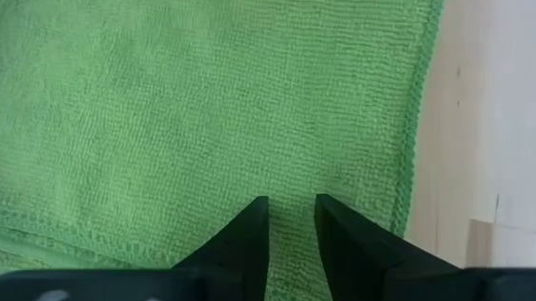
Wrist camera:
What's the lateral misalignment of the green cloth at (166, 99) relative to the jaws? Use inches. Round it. 2 inches left
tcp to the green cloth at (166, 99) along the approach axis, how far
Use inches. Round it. 1 inch
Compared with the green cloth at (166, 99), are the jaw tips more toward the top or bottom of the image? bottom
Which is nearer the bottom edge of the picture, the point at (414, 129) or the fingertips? the fingertips
